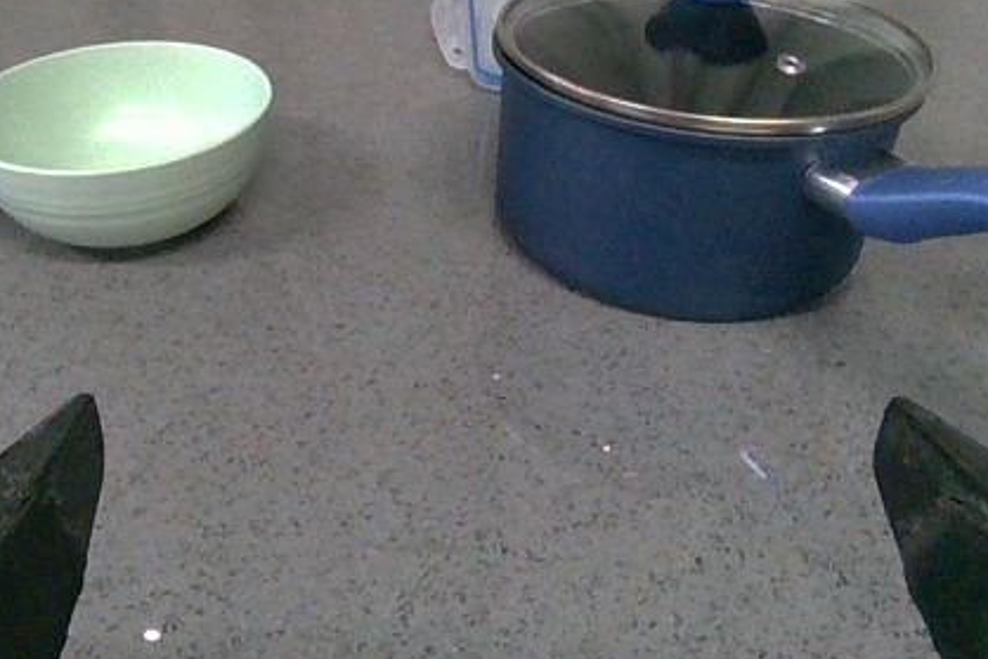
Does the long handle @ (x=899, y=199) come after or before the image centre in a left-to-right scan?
After
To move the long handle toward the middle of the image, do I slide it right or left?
Left
